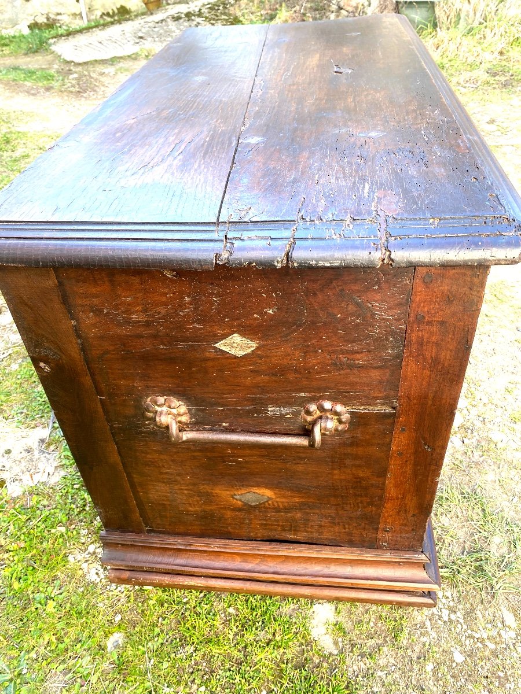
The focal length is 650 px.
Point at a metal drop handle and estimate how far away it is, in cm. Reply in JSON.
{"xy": [308, 417], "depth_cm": 86.2}
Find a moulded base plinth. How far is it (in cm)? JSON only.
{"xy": [276, 569], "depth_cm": 106.3}
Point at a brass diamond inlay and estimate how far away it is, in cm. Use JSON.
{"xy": [237, 344], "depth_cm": 81.3}
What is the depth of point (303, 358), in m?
0.814
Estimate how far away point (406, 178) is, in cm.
78.1
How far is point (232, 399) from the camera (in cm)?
87.1
